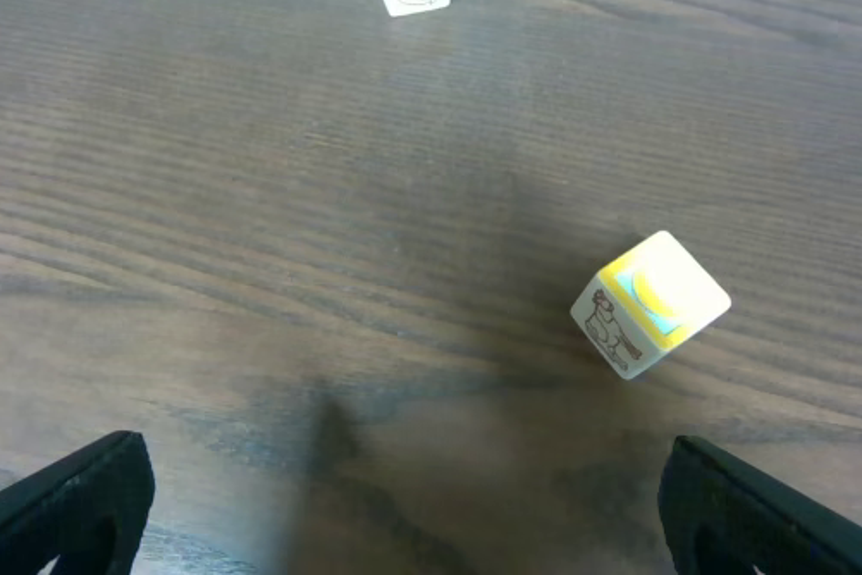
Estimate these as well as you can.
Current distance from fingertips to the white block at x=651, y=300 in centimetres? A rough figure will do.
10 cm
